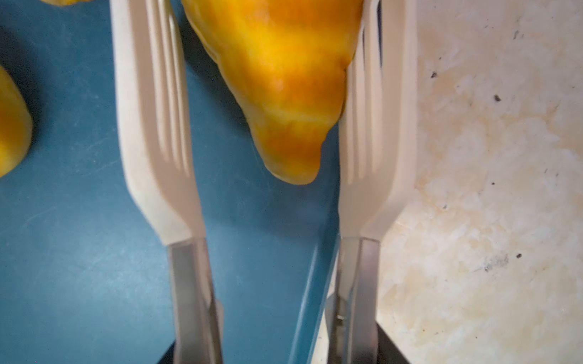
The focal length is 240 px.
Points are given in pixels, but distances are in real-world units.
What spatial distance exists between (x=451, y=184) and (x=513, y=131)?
5.1 cm

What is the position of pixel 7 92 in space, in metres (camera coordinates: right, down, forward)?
(-0.110, -0.032, 0.086)

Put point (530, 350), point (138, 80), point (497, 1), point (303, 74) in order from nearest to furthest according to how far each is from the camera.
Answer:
point (138, 80) → point (303, 74) → point (497, 1) → point (530, 350)

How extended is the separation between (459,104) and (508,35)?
0.045m

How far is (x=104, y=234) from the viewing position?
0.116m

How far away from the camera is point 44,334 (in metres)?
0.121

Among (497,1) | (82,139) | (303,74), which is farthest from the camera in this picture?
(497,1)

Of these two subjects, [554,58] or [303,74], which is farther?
[554,58]

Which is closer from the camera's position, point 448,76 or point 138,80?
point 138,80

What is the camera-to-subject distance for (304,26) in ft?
0.245

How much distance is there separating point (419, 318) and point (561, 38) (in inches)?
7.48

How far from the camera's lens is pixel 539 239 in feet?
0.615

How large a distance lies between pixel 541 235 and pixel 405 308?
11.4cm

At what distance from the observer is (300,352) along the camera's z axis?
0.154 m

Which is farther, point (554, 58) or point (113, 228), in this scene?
point (554, 58)

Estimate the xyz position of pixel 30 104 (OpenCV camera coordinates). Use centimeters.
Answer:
(-11.6, -3.2, 9.9)

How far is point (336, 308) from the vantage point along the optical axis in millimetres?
72

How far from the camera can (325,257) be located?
5.61 inches

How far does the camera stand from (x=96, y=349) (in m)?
0.129

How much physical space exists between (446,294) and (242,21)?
0.206 metres

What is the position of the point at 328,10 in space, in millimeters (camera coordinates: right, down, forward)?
(11, -49, 74)

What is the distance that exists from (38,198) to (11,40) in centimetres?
6.4

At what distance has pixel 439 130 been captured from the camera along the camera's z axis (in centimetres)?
15.1
